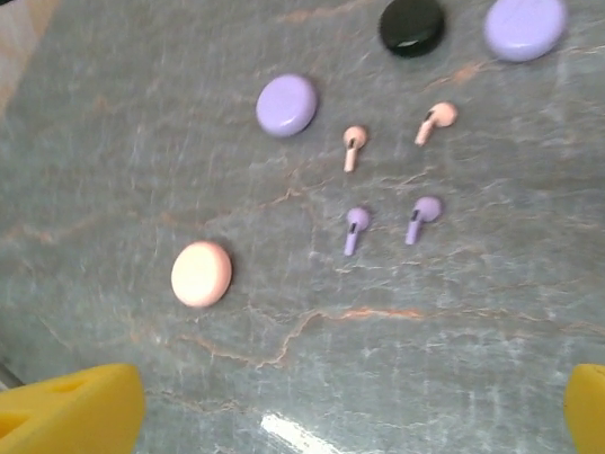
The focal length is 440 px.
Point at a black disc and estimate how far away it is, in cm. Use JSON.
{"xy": [412, 19], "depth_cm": 31.0}
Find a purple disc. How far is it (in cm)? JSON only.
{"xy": [525, 21], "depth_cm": 27.5}
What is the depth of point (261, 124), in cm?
34.4
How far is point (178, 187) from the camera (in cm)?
38.3
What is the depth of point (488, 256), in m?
0.266
